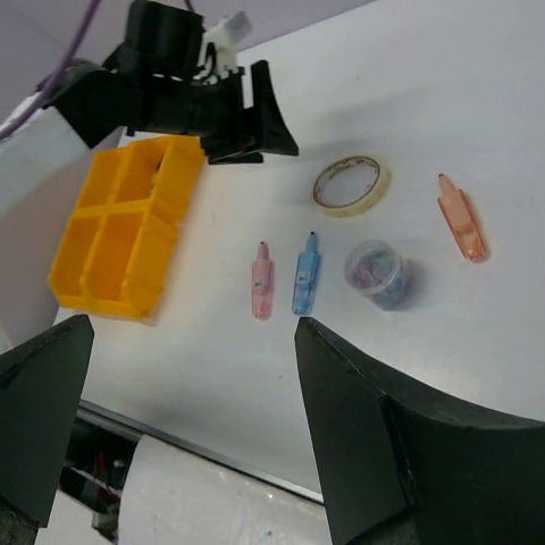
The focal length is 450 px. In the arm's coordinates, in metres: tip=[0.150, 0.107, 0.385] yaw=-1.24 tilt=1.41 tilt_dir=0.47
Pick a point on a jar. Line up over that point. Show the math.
Jar: pixel (376, 273)
Where the gripper would land: (463, 440)
Gap right in the picture ≈ -0.038 m
Gap up in the picture ≈ 0.167 m
Picture right, in the arm's axes = (cos(yaw), sin(yaw)) = (cos(-1.24), sin(-1.24)) = (0.325, -0.946)
Picture up, in the arm's axes = (-sin(yaw), cos(yaw)) = (0.946, 0.325)
Move = gap right × picture right + gap up × picture up = -0.038 × (0.325, -0.946) + 0.167 × (0.946, 0.325) = (0.146, 0.090) m
Target = tip + move = (0.150, 0.107) + (0.146, 0.090) = (0.296, 0.197) m
Length of the move = √(0.146² + 0.090²) = 0.172 m
Lined up already (within 0.02 m)? 0.172 ≥ 0.02, so no
